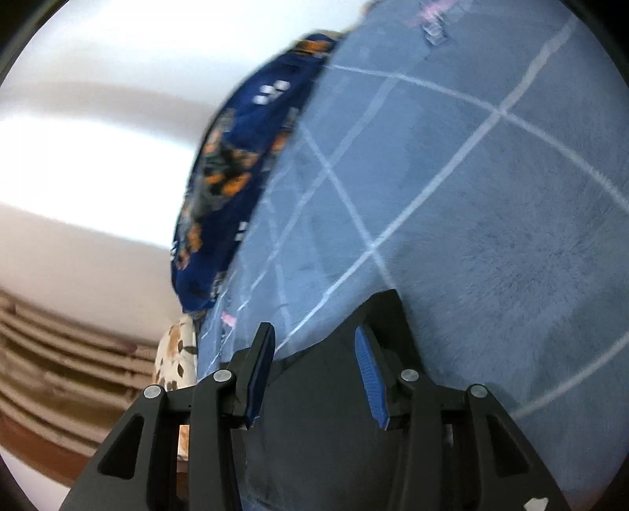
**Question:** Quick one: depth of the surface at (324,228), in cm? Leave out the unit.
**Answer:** 22.5

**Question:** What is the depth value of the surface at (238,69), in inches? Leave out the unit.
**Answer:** 16.0

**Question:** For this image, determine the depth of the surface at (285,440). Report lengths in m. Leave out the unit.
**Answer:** 0.191

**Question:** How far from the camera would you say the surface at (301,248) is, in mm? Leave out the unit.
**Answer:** 255

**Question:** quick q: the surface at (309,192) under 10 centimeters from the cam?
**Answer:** no

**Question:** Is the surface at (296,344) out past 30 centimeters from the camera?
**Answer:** no

